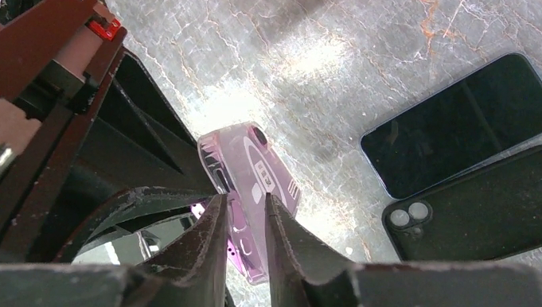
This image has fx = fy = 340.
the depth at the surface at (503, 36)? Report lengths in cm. 29.5 centimeters
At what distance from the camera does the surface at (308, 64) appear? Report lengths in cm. 34.7 centimeters
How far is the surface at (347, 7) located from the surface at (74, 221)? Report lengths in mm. 317 millimeters
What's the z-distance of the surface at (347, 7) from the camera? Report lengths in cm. 33.1 centimeters
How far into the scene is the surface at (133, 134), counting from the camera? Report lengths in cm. 12.2 centimeters
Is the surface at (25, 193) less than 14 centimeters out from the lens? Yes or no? yes
